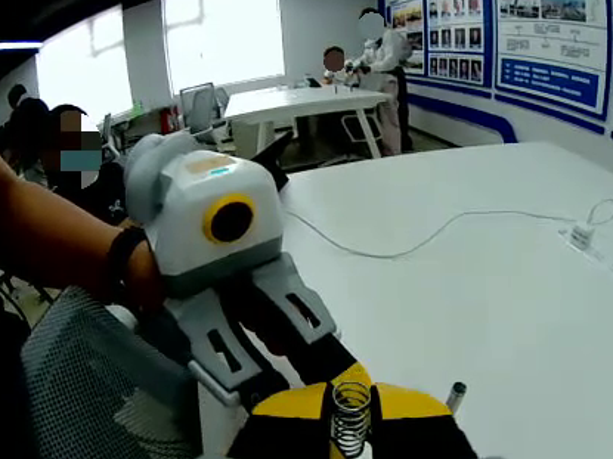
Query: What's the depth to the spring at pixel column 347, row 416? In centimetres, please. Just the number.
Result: 10.9
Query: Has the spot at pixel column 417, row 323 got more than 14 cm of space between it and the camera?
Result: Yes.
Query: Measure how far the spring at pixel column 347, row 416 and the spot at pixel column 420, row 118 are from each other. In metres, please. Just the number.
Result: 4.254
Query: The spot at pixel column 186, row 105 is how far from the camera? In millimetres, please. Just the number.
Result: 3157
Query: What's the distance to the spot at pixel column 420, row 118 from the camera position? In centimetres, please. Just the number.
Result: 377.8
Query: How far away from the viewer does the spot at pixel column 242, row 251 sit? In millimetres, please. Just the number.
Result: 170
